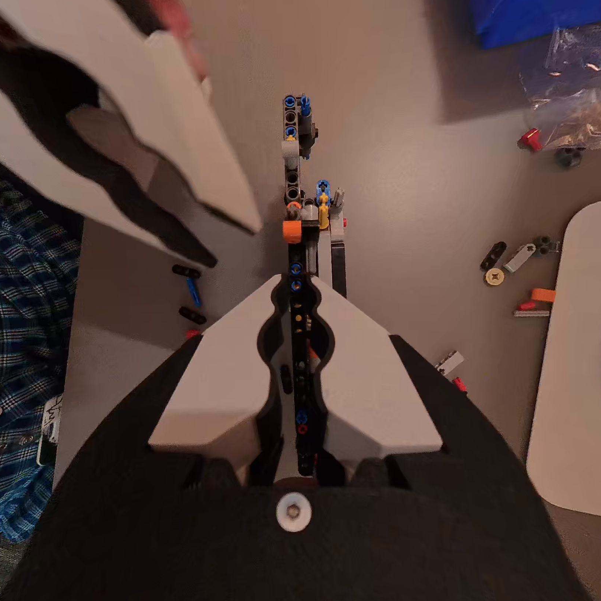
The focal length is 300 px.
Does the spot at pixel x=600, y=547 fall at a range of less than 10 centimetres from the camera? no
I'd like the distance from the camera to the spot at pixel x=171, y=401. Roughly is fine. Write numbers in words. seven centimetres
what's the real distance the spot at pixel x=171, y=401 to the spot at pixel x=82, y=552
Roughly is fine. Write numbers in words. three centimetres
